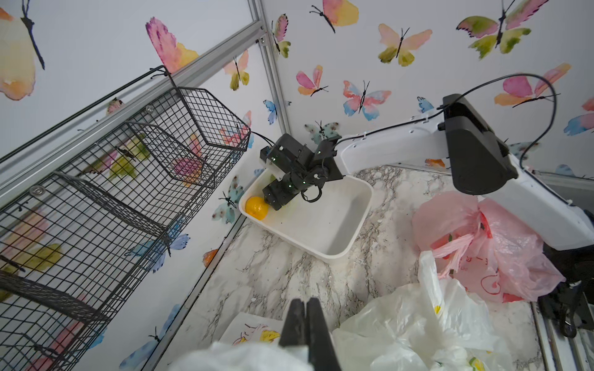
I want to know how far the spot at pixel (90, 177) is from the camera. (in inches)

12.9 in

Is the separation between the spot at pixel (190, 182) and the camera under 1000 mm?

yes

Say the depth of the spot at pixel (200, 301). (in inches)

20.8 in

